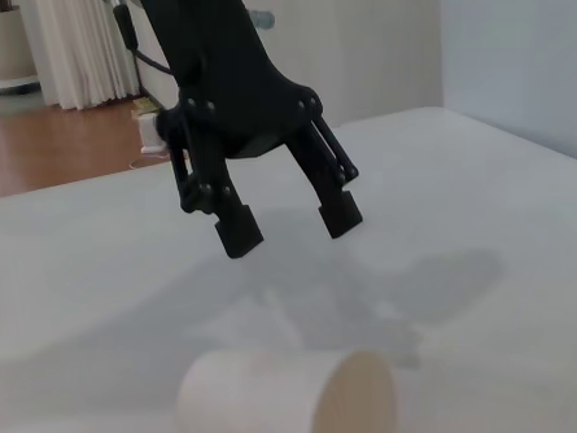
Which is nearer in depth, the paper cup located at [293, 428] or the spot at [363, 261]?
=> The paper cup located at [293, 428]
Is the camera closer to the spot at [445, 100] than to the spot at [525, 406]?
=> No
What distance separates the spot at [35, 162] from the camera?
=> 113.8 inches
